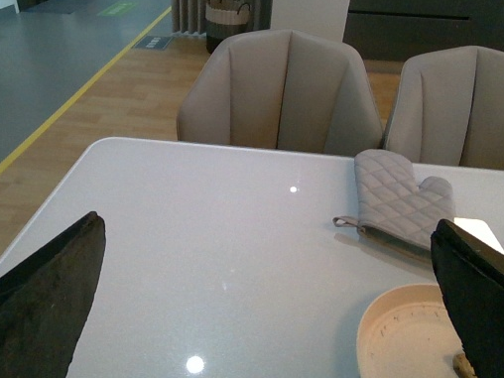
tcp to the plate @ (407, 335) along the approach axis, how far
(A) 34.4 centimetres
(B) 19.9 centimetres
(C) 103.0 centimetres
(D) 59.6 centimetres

(B)

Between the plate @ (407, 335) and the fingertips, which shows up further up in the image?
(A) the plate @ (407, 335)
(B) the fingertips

(B)

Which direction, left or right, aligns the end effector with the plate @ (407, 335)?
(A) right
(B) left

(A)

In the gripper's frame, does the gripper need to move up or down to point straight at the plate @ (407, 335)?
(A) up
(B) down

(B)

